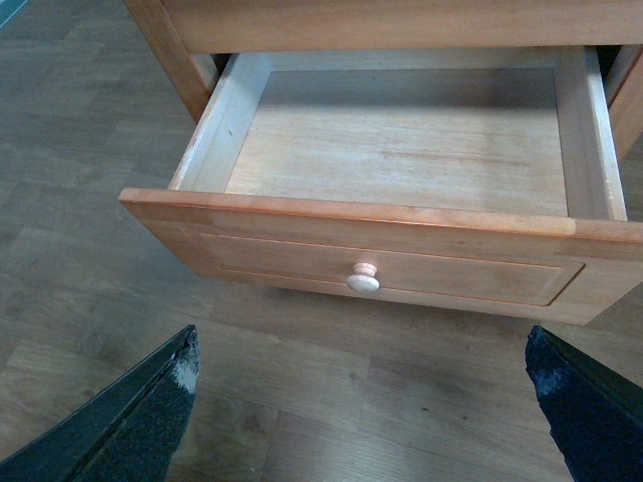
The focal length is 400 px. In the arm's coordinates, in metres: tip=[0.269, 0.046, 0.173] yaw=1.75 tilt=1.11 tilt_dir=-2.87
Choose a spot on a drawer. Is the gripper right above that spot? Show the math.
Drawer: at (402, 152)
Going straight down, the gripper lands at: (398, 473)
Offset right in the picture ~ 0.035 m
Offset up in the picture ~ 0.267 m
Picture right, in the arm's axes = (cos(yaw), sin(yaw)) = (cos(1.75), sin(1.75)) = (-0.178, 0.984)
Picture up, in the arm's axes = (-sin(yaw), cos(yaw)) = (-0.984, -0.178)
Move = offset right * picture right + offset up * picture up = 0.035 * (-0.178, 0.984) + 0.267 * (-0.984, -0.178) = (-0.269, -0.013) m
Target = tip + move = (0.269, 0.046) + (-0.269, -0.013) = (0.000, 0.033) m
Length of the move = sqrt((-0.269)**2 + (-0.013)**2) = 0.269 m
Lined up (within 0.02 m)? 0.269 >= 0.02, so no
